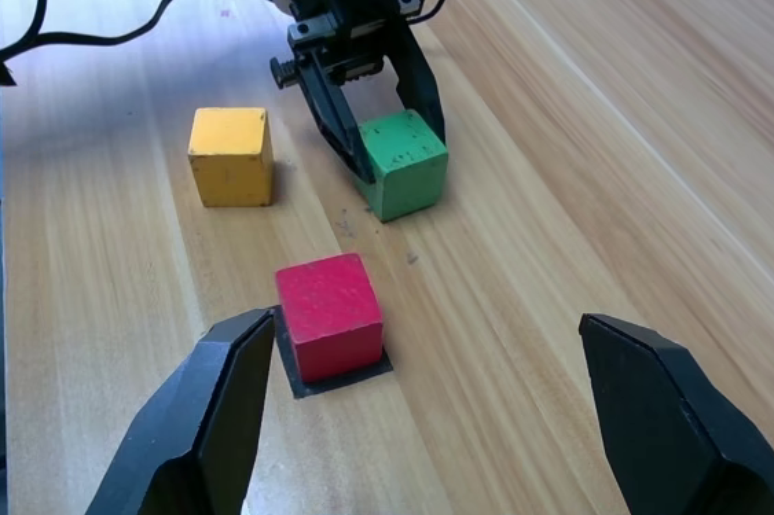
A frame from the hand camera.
**Looking at the red block at (327,297), how wide is it?**
1.6 inches

**Distance of the red block at (327,297) from the lens?**
9.5 inches

